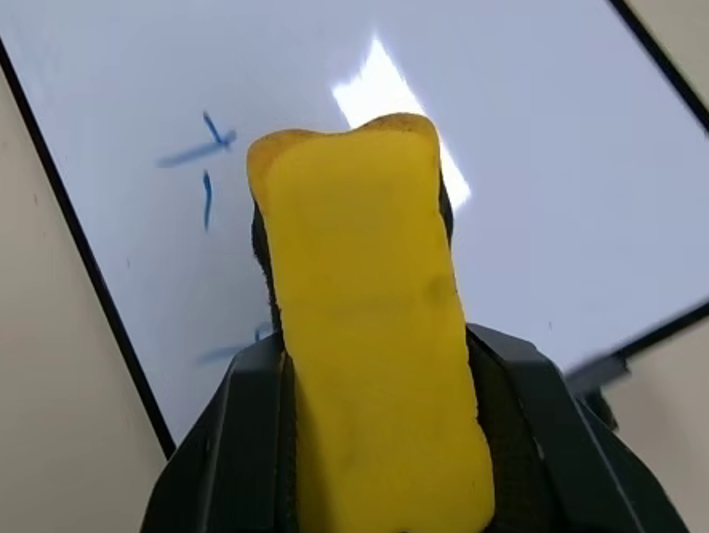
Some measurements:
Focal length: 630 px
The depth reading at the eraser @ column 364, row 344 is 84 millimeters.
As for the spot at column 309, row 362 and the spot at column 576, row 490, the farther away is the spot at column 309, row 362.
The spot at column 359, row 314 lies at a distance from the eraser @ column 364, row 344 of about 4 millimeters.
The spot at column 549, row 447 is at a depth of 68 millimeters.
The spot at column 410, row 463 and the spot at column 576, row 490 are 23 millimeters apart.
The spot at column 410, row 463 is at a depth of 81 millimeters.
